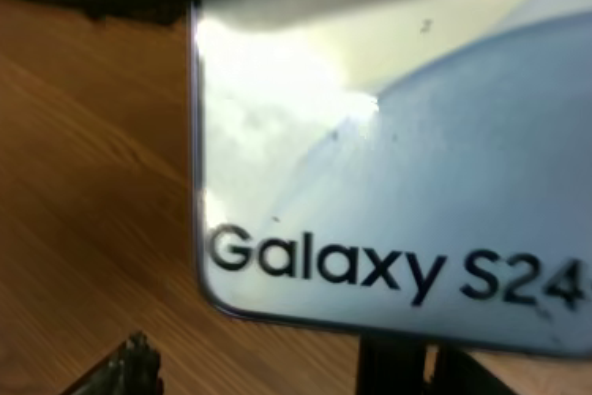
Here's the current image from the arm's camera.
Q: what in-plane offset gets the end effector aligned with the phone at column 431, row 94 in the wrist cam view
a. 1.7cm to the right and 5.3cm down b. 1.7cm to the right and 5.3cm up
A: b
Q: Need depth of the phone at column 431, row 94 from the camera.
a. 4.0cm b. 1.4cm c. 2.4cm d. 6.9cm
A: d
